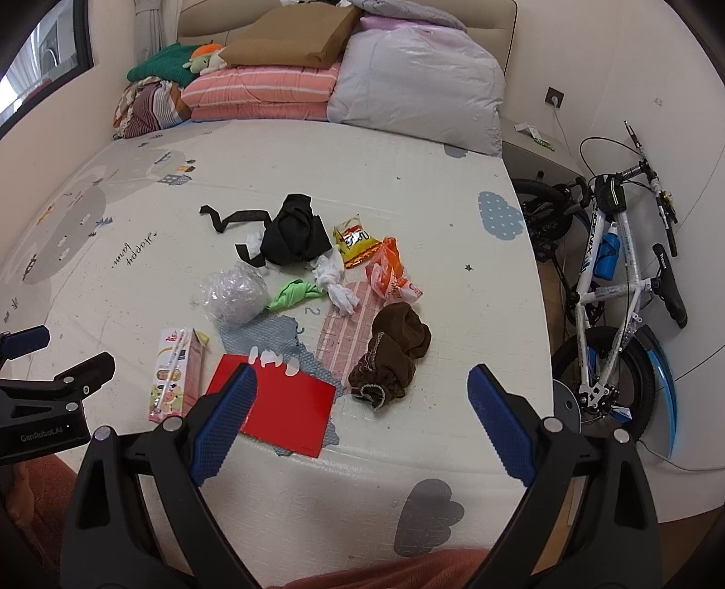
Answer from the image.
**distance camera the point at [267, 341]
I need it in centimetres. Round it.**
Close to 33 centimetres.

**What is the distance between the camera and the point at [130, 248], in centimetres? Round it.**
It's about 40 centimetres away.

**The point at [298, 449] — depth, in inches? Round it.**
Estimated at 10 inches.

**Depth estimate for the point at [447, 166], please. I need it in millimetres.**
The point at [447, 166] sits about 615 millimetres away.

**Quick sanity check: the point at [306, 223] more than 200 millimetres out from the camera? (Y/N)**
Y

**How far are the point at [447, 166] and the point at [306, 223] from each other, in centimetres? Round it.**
It's about 44 centimetres.

